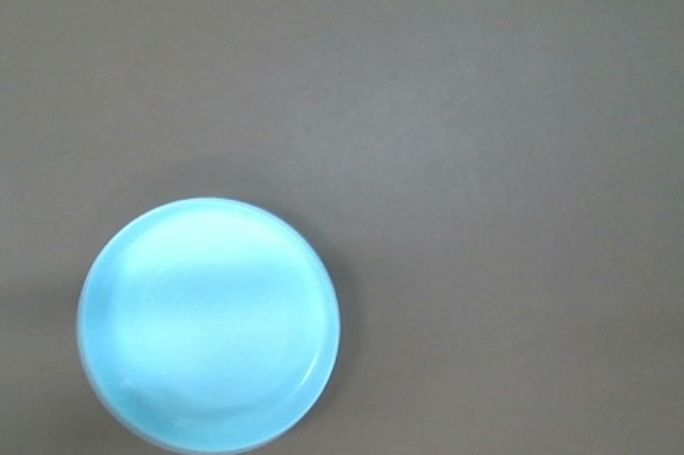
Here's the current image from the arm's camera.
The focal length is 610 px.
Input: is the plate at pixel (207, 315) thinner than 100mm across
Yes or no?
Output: No
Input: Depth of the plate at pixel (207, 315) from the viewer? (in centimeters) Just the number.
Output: 44.8
